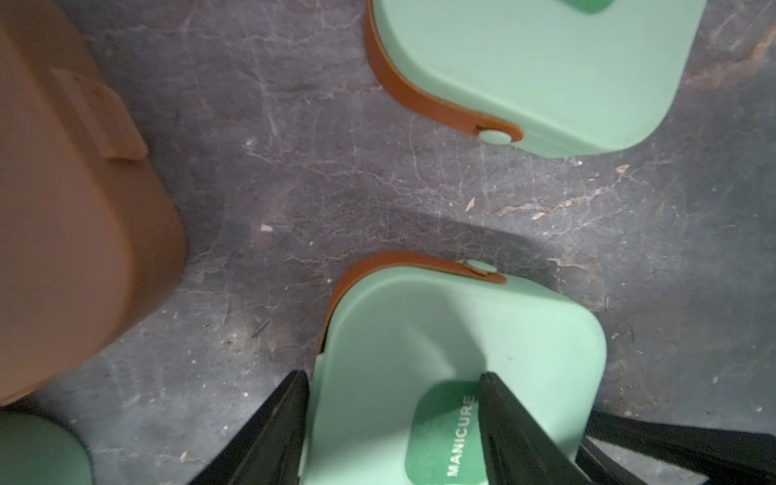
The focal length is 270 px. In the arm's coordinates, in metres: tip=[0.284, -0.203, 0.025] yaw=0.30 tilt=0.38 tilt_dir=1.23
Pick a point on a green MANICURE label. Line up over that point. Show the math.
Green MANICURE label: pixel (436, 419)
Spot straight below the gripper: (390, 389)
Offset right in the image ≈ 0.013 m
Offset up in the image ≈ -0.007 m
Image right, in the arm's axes = (cos(yaw), sin(yaw)) = (cos(0.30), sin(0.30)) = (0.955, 0.296)
Image up, in the arm's axes = (-sin(yaw), cos(yaw)) = (-0.296, 0.955)
Move = offset right * image right + offset up * image up = 0.013 * (0.955, 0.296) + (-0.007) * (-0.296, 0.955) = (0.014, -0.003) m
Target = tip + move = (0.284, -0.203) + (0.014, -0.003) = (0.298, -0.206) m
Length of the move = sqrt(0.014^2 + (-0.003)^2) = 0.014 m
Lined up already (within 0.02 m)? 0.014 < 0.02, so yes
